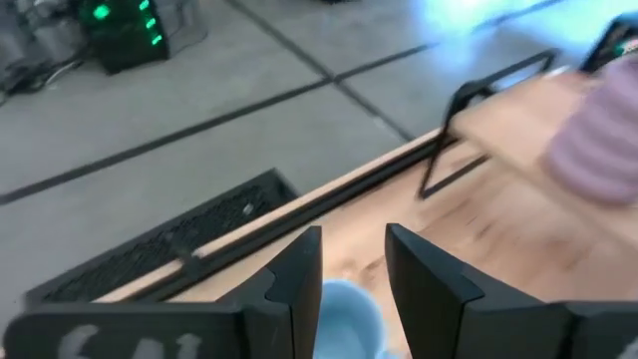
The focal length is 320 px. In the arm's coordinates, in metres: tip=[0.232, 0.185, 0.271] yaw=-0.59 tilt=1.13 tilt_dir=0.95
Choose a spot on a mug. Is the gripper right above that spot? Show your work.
Mug: at (343, 314)
Where the gripper would land: below the picture
Offset right in the picture ≈ 0.024 m
Offset up in the picture ≈ 0.069 m
Picture right, in the arm's axes = (cos(yaw), sin(yaw)) = (cos(-0.59), sin(-0.59)) = (0.831, -0.556)
Picture up, in the arm's axes = (-sin(yaw), cos(yaw)) = (0.556, 0.831)
Move = offset right × picture right + offset up × picture up = 0.024 × (0.831, -0.556) + 0.069 × (0.556, 0.831) = (0.058, 0.044) m
Target = tip + move = (0.232, 0.185) + (0.058, 0.044) = (0.290, 0.229) m
Distance to move = √(0.058² + 0.044²) = 0.073 m
Lined up (within 0.02 m)? 0.073 ≥ 0.02, so no
